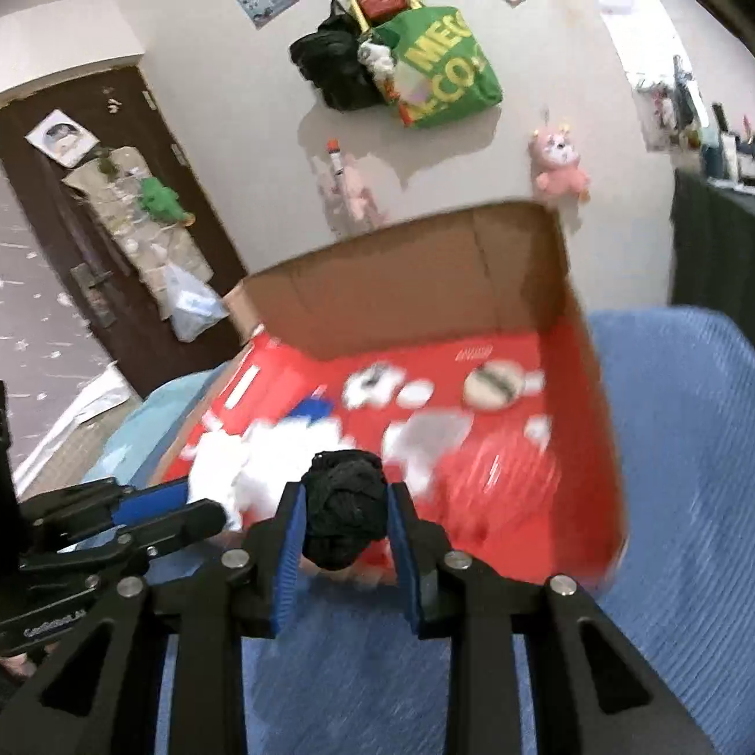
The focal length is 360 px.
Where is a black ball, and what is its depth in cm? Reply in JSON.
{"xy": [341, 508], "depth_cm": 11.4}
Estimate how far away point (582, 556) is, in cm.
15.2
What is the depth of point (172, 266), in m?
1.156
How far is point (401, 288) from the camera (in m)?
0.343
